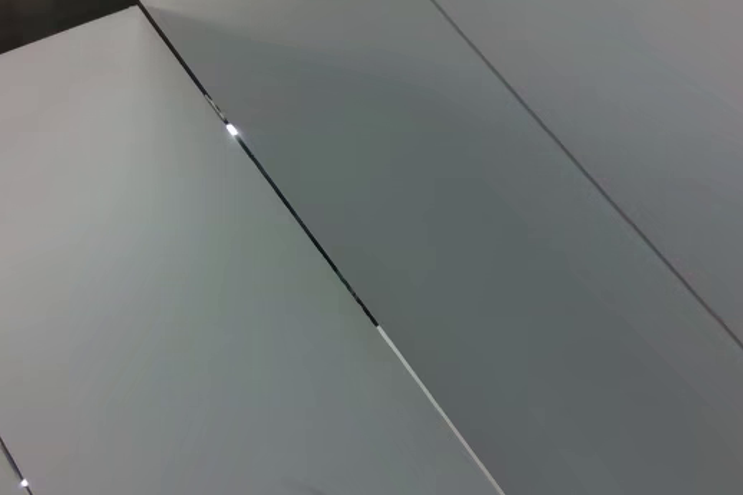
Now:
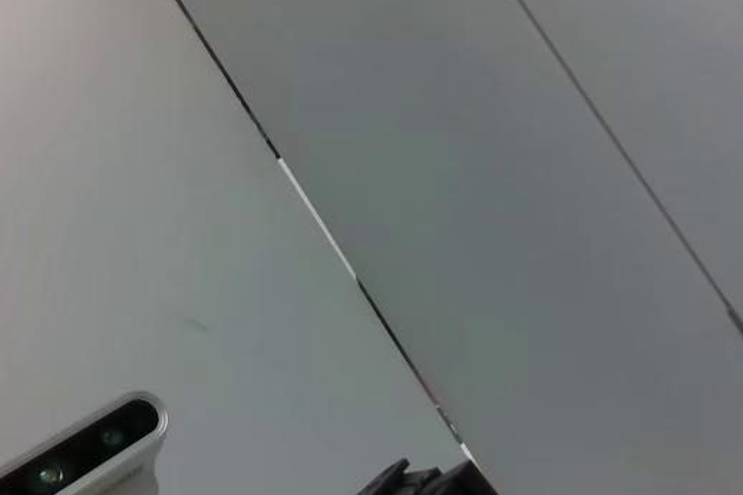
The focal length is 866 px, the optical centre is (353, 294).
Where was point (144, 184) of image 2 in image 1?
[268, 368]
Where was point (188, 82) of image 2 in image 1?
[302, 276]
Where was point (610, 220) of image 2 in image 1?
[709, 373]
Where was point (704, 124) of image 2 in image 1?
out of view
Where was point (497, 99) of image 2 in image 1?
[588, 272]
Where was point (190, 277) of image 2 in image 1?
[313, 451]
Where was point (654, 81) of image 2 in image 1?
[732, 248]
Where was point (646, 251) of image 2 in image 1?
out of view
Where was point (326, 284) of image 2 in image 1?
[439, 451]
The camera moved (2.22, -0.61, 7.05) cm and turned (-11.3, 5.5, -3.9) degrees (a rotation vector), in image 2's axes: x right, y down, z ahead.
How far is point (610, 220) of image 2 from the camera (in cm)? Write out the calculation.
Match in image 1: (709, 373)
Lens distortion: small
Without the rotation = (709, 373) rotated by (11.3, -5.5, 3.9) degrees = (615, 222)
Parallax in x = 615 − 610 = 5 px, too small to triangulate
Depth ≈ 56.1 cm
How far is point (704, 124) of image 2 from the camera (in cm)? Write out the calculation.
Match in image 1: out of view, so can't triangulate
Depth ≈ 47.2 cm
